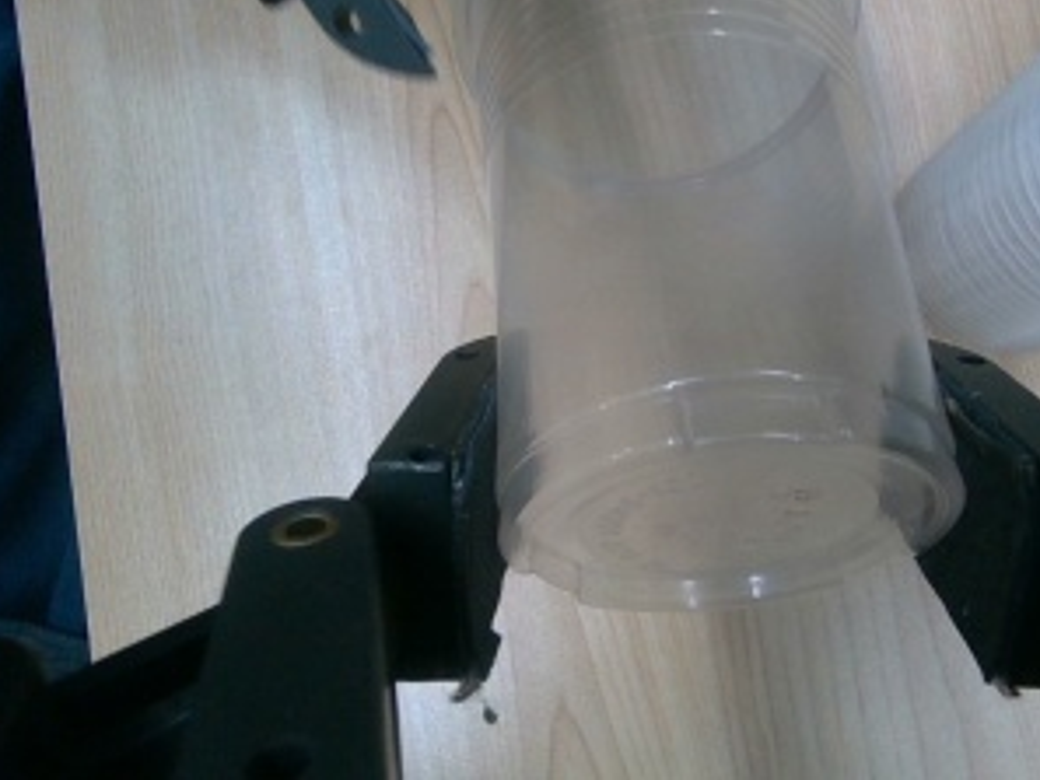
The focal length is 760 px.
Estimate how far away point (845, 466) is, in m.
0.072
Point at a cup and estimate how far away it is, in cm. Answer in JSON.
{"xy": [730, 445], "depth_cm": 6.9}
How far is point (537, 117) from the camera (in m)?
0.089
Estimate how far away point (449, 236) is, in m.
0.237
